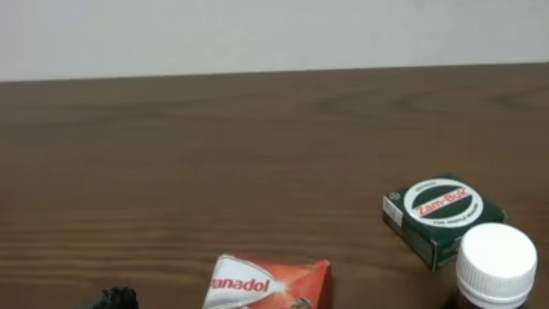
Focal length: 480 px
Find the difference in distance from the camera, the spot at pixel x=250, y=56 versus the spot at pixel x=345, y=138. Roughly is fine.
Looks like 16 cm.
By how much does the camera's distance to the spot at pixel x=274, y=56 exceed its distance to the spot at pixel x=34, y=189? Roughly is fine.
The gap is 16 cm.
I want to know how far the spot at pixel x=28, y=160 is from the camera. Roughly is fine.
It's 52 cm away.
Find the depth of the spot at pixel x=315, y=96. Roughly is fine.
Around 56 cm.
More than 70 cm between the camera and the spot at pixel x=0, y=141? Return a boolean.
False
dist the spot at pixel x=345, y=138 to the spot at pixel x=274, y=56? Roughly is fine.
About 20 cm, straight-line.
How long would a straight line from the spot at pixel x=315, y=96 to the spot at pixel x=28, y=160 be? Roughly is fine.
Around 30 cm.
